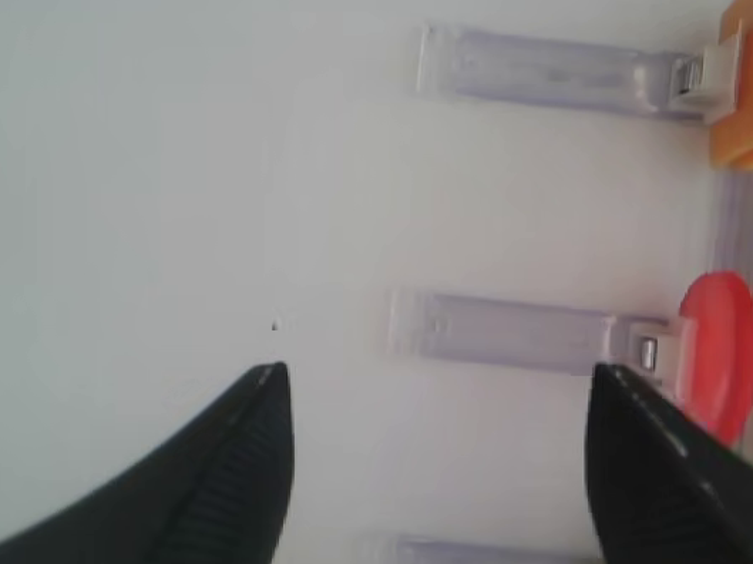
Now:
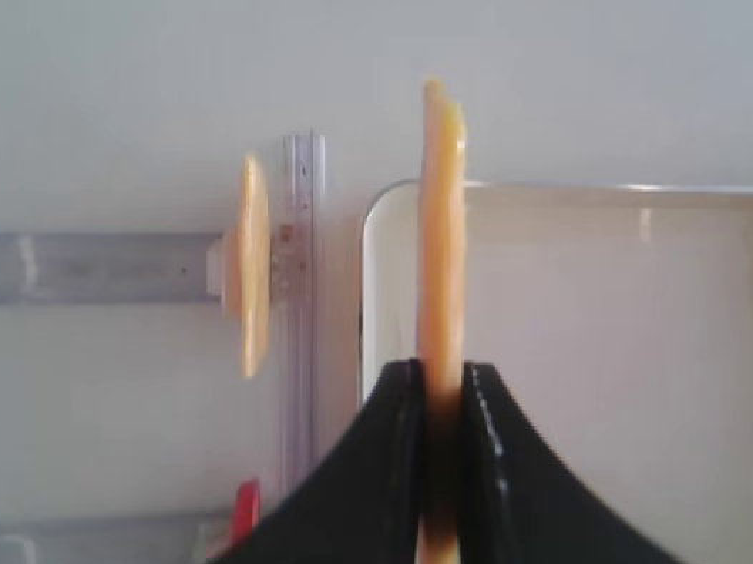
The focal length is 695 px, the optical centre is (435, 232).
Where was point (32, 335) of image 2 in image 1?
[511, 126]
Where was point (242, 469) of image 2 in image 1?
[674, 273]
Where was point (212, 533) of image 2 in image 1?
[644, 324]
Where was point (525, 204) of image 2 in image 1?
out of view
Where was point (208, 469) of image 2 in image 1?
[644, 267]
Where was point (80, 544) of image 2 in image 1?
[531, 313]
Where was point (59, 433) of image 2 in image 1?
[523, 214]
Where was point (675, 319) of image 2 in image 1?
out of view
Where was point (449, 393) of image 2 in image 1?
moved
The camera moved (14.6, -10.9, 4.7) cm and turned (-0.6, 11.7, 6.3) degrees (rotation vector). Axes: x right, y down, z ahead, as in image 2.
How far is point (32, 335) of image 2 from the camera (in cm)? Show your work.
In image 1: (511, 126)
Lens distortion: small
Corrected for the turn = (511, 126) rotated by (0.6, -11.7, -6.3) degrees = (356, 119)
Parallax in x = 356 - 32 = 324 px
Pixels from centre = 356 - 435 = -79 px
Depth = (focal length · move right - pixels from centre · move ahead) / parallax = (695 · 14.6 - (-79) · 4.7) / 324 = (10147 - (-371.3)) / 324 = 10518.3 / 324 = 32.5 cm
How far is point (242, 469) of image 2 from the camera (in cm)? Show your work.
In image 1: (674, 273)
Lens distortion: small
Corrected for the turn = (674, 273) rotated by (0.6, -11.7, -6.3) degrees = (526, 246)
Parallax in x = 526 - 242 = 284 px
Pixels from centre = 526 - 435 = 91 px
Depth = (focal length · move right - pixels from centre · move ahead) / parallax = (695 · 14.6 - 91 · 4.7) / 284 = (10147 - 427.7) / 284 = 9719.3 / 284 = 34.2 cm
